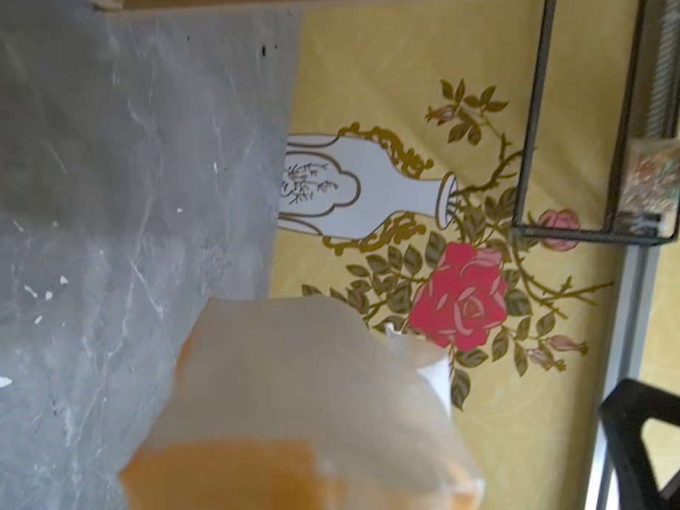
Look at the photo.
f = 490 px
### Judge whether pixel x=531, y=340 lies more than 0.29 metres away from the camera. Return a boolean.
true

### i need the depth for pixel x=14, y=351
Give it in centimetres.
22.8 centimetres

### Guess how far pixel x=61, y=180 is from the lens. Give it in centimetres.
25.1 centimetres

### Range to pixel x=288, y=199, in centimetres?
68.1 centimetres

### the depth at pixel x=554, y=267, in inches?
24.4 inches

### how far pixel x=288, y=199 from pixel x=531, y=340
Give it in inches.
13.6 inches

